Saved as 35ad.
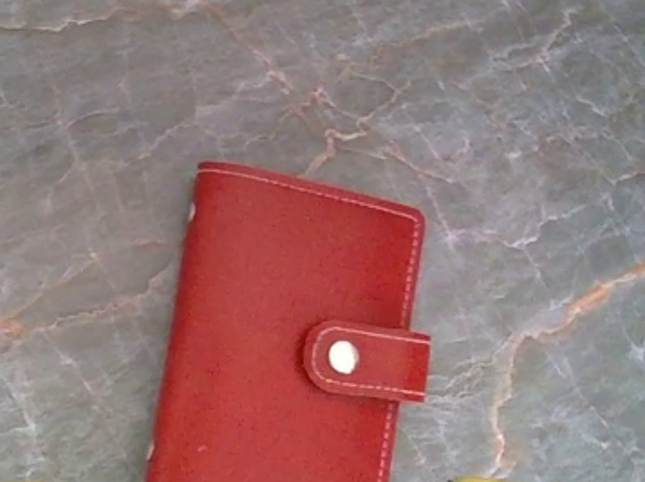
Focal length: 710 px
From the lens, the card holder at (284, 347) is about 217mm away.
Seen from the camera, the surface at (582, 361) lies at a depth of 257mm.
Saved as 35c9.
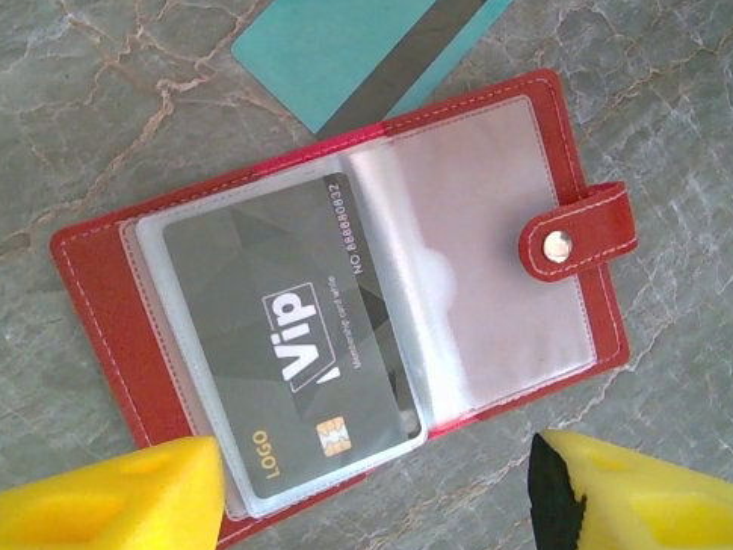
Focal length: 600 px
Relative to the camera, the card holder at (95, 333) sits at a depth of 161mm.
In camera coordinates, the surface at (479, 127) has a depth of 182mm.
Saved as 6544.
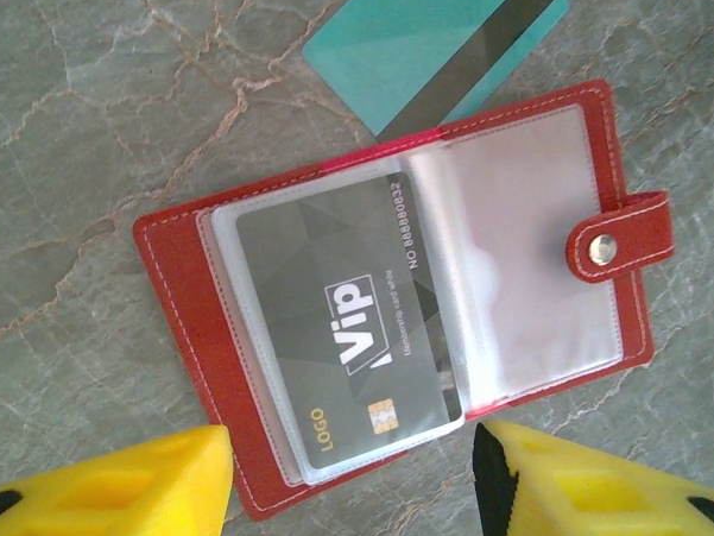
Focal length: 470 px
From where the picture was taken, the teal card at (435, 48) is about 155mm away.
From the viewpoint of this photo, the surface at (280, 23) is 140mm away.
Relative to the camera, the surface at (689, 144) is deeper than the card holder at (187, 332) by 54mm.
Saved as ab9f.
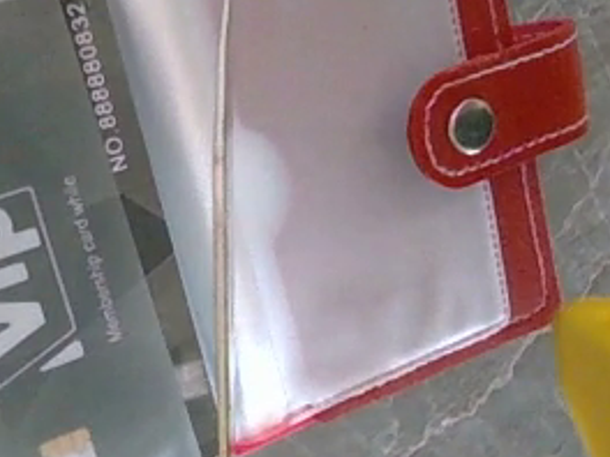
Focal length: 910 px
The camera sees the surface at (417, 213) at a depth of 176mm.
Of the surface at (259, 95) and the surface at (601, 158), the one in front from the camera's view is the surface at (259, 95).
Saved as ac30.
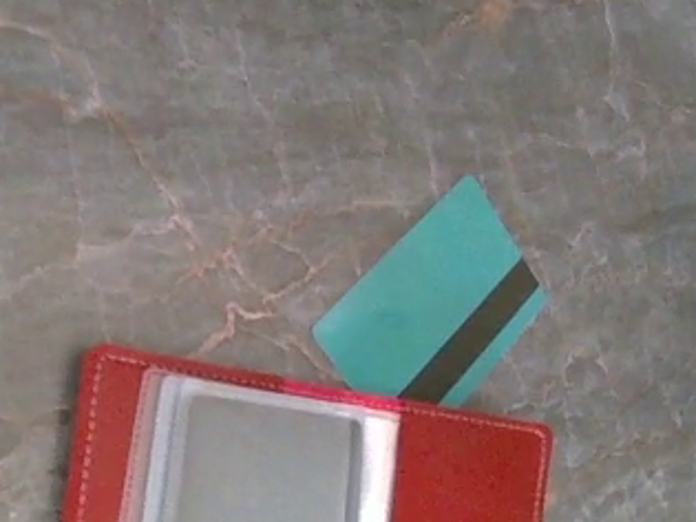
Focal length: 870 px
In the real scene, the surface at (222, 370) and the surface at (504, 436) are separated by 102mm, point to point.
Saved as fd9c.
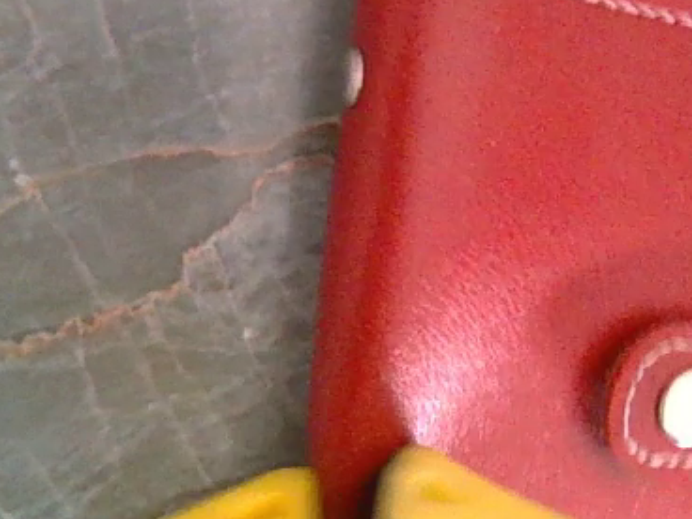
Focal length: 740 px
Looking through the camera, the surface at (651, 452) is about 97mm away.
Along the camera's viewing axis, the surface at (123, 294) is 87mm out.
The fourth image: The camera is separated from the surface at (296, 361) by 172mm.
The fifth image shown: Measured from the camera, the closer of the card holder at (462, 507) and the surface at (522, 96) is the card holder at (462, 507).
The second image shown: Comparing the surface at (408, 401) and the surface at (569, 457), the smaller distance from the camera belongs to the surface at (569, 457).
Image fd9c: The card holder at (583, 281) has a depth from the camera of 92mm.
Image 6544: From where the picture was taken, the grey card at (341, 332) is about 145mm away.
